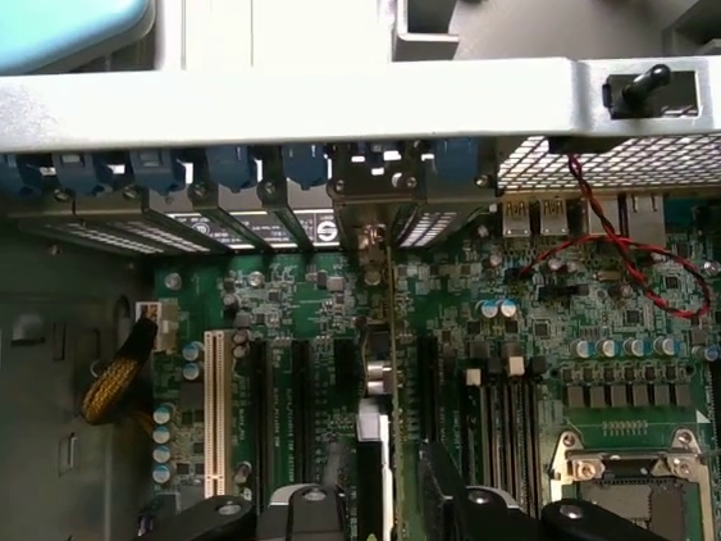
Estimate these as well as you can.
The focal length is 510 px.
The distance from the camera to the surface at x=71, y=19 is 23.8 cm.
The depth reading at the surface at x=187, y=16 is 28.1 cm.
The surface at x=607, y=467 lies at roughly 24.5 cm from the camera.
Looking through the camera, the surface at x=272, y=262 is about 25.3 cm away.
